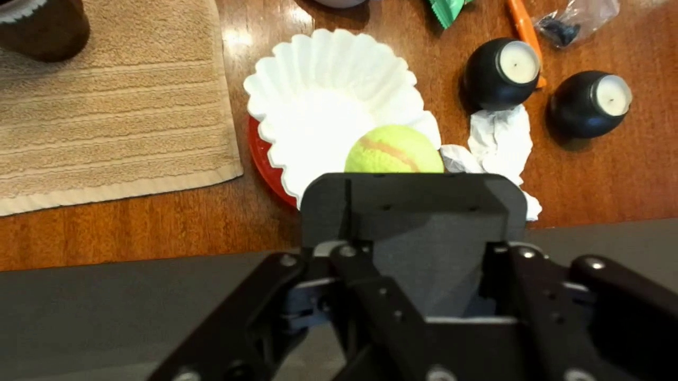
[INFO] shallower of pixel (x=607, y=154) and pixel (x=292, y=169): pixel (x=292, y=169)
[INFO] pixel (x=458, y=25) compared to pixel (x=96, y=166), nearer: pixel (x=96, y=166)
[INFO] sensor-to-pixel (x=516, y=315) distance: 4.0 in
[INFO] depth reading for pixel (x=322, y=40): 11.5 in
[INFO] pixel (x=6, y=67) depth value: 11.9 in
